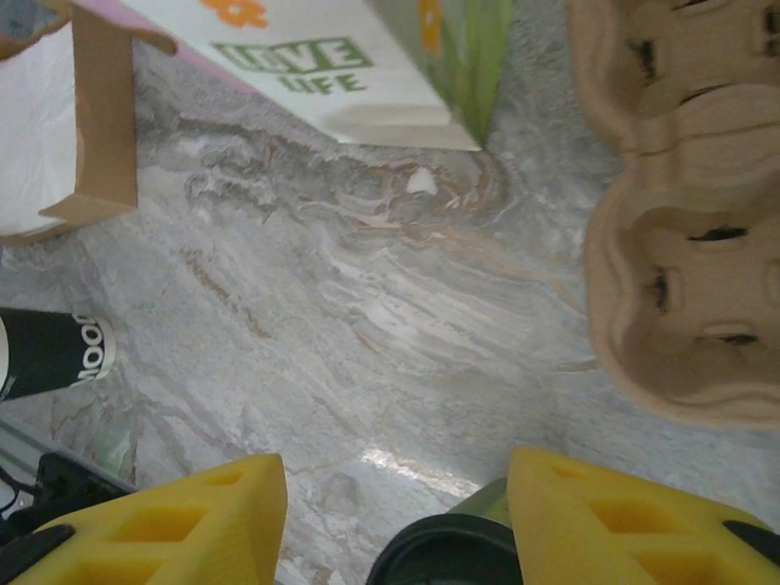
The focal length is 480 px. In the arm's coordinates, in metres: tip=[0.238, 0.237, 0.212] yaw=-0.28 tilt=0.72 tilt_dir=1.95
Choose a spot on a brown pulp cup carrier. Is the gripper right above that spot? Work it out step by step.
Brown pulp cup carrier: pixel (678, 76)
Spot straight below the gripper: (561, 385)
Error right in the picture ~ 0.065 m
Error up in the picture ~ 0.146 m
Picture right, in the arm's axes = (cos(yaw), sin(yaw)) = (cos(-0.28), sin(-0.28)) = (0.961, -0.276)
Picture up, in the arm's axes = (-sin(yaw), cos(yaw)) = (0.276, 0.961)
Move = error right * picture right + error up * picture up = 0.065 * (0.961, -0.276) + 0.146 * (0.276, 0.961) = (0.103, 0.122) m
New position = tip + move = (0.238, 0.237) + (0.103, 0.122) = (0.341, 0.359) m
Distance to move = sqrt(0.103**2 + 0.122**2) = 0.160 m
Lined up (within 0.02 m)? 0.160 >= 0.02, so no
